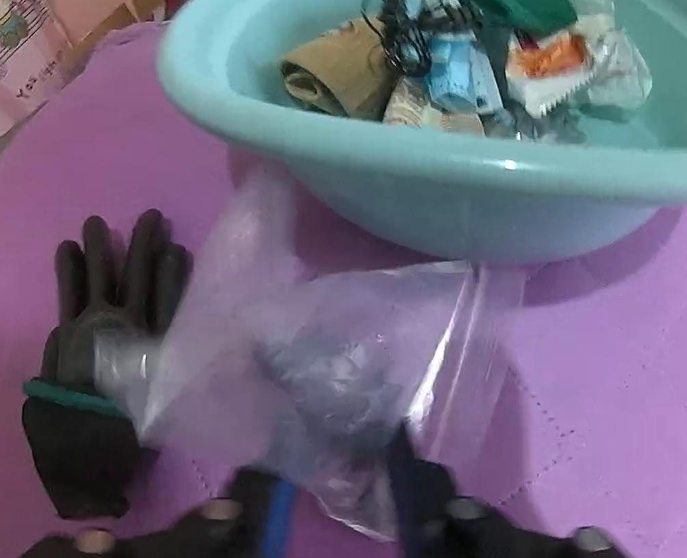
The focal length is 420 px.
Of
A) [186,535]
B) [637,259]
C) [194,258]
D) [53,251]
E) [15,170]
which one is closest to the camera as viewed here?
[186,535]

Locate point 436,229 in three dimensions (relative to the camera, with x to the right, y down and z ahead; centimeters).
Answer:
(2.9, -1.6, 12.8)

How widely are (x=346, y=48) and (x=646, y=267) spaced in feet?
0.564

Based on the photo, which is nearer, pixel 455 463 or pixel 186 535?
pixel 186 535

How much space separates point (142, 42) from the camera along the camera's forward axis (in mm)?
350

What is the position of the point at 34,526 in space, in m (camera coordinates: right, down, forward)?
(-0.153, 0.116, 0.137)

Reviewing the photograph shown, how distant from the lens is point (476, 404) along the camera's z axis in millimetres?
136

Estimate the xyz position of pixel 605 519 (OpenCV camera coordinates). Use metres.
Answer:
(0.092, 0.081, 0.108)

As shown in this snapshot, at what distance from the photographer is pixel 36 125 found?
316 millimetres

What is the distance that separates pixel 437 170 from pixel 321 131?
0.026 m

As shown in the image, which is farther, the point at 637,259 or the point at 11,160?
the point at 11,160

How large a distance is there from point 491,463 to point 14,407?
0.236 m

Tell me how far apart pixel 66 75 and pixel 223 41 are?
53.50 inches

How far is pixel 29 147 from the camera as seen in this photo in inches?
11.70

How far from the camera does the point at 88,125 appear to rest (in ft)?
0.941

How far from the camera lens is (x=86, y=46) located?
87.4 centimetres

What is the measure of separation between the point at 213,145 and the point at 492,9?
17.3 cm

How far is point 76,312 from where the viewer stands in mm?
158

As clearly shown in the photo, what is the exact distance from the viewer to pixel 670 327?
13.6 centimetres

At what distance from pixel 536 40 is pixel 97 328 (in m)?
0.240

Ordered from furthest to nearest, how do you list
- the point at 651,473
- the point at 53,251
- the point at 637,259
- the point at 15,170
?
the point at 15,170 > the point at 53,251 > the point at 637,259 > the point at 651,473

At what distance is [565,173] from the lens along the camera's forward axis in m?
0.068

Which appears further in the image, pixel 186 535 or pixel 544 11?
pixel 544 11
